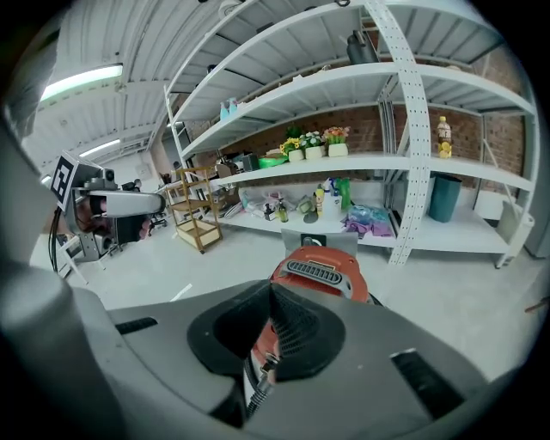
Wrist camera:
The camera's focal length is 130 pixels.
Question: What depth does the camera see pixel (222, 120) at in mm?
Answer: 770 mm

Question: Depth-wise, pixel (223, 266) or pixel (236, 236): which comes first?
Answer: pixel (223, 266)

Question: camera to pixel (162, 261) distance pls
Report lengths in mm.
Answer: 1216 mm

Question: quick check: pixel (314, 115) or pixel (321, 260) closer to cam?
Answer: pixel (321, 260)

Question: Measure pixel (314, 115) to pixel (223, 266), straight line. Report lengths in mm.
Answer: 1556 mm

Question: Compute the depth of pixel (189, 241) in camera coordinates. Report lengths in mm.
Answer: 1330 mm

